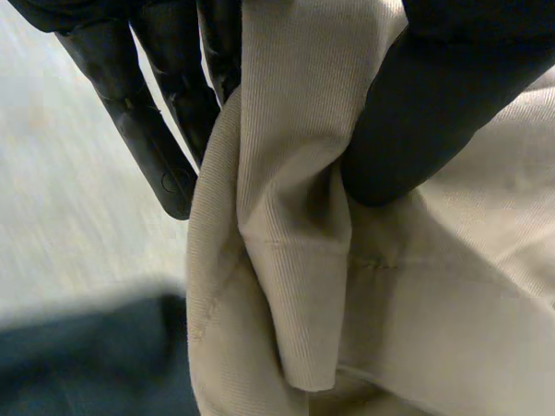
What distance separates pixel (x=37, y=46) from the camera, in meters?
About 0.578 m from the camera.
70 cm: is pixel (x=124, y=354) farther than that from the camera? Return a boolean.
false
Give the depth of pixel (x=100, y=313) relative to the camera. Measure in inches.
Pixel (x=100, y=313) sits about 11.9 in away.
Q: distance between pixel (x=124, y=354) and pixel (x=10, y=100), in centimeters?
They're about 49.3 cm apart.
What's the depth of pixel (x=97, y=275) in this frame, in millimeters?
Around 610 mm.
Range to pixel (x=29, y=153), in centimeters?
Its depth is about 57.6 cm.
